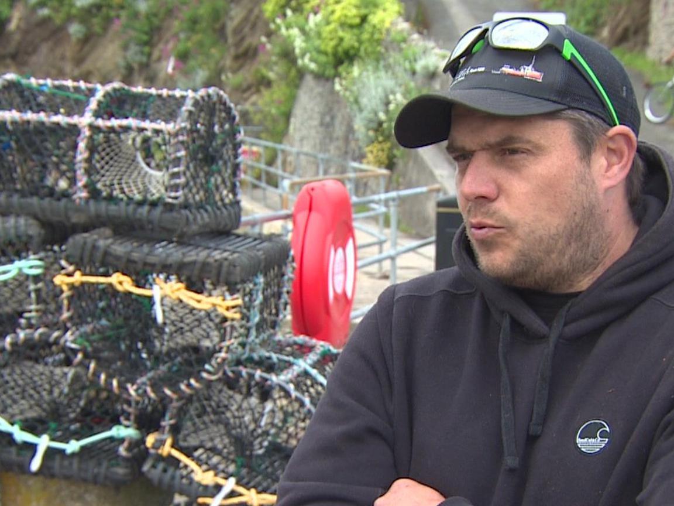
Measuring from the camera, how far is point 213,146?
299 centimetres

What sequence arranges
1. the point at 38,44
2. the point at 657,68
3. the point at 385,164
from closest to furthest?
the point at 385,164, the point at 657,68, the point at 38,44

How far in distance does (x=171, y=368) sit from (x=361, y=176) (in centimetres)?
409

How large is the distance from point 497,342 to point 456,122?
425 millimetres

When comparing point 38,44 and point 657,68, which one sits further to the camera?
point 38,44

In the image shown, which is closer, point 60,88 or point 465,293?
point 465,293

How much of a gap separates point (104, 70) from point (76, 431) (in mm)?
21799

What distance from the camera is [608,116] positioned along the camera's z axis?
1530 mm

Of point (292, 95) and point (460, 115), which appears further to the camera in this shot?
point (292, 95)

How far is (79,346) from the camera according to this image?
2.94m

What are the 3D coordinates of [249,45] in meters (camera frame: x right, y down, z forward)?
(-2.02, -4.81, 19.98)

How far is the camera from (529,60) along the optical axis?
1.51 metres

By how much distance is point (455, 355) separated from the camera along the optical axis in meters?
1.66

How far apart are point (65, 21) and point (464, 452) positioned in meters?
24.7

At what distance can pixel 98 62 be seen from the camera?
23.7 metres

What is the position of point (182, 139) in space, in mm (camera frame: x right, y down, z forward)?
(-498, -367, 2785)

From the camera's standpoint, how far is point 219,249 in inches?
112

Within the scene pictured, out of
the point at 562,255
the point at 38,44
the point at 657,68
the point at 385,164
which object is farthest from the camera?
the point at 38,44

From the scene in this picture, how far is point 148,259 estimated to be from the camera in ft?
9.14

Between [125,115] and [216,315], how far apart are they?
2.69ft

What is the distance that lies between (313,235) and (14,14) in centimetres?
2338

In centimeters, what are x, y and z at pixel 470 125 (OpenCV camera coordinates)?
(25, -24, 159)

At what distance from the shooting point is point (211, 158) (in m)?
3.00
